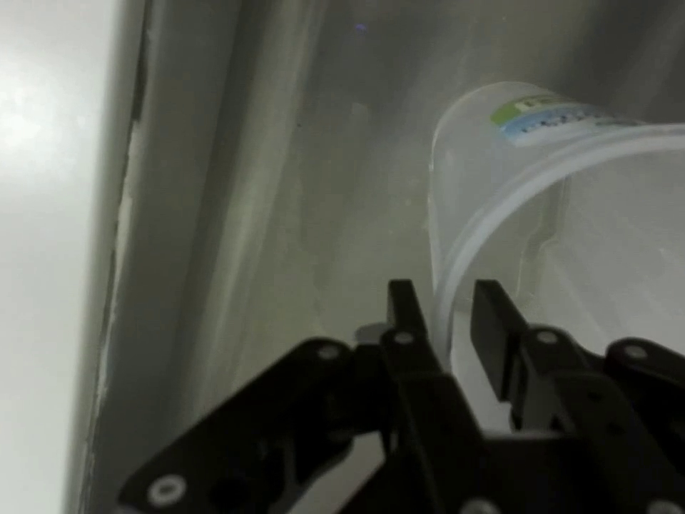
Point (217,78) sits 24.3 centimeters from the camera.
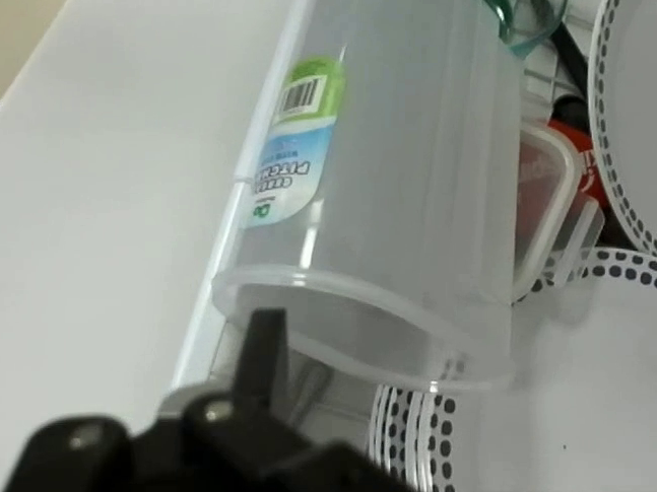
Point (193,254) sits 50.1 centimeters from the camera.
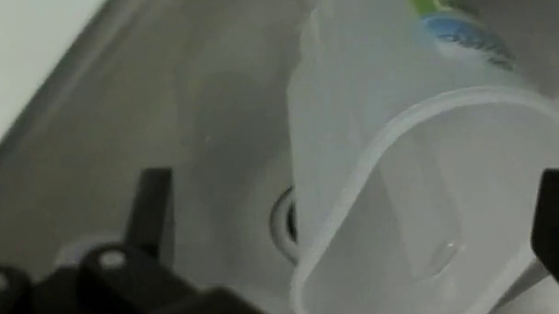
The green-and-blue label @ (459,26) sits 31.5 centimeters from the camera.
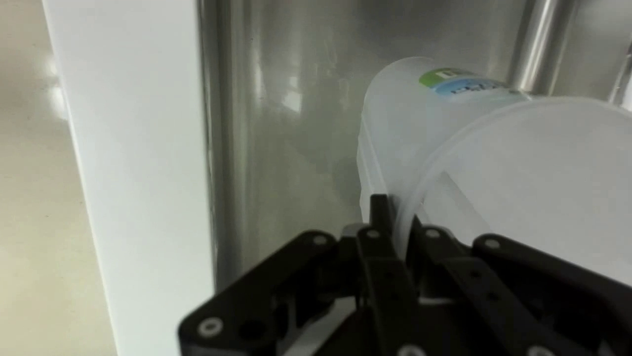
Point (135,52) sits 26.4 centimeters from the camera.
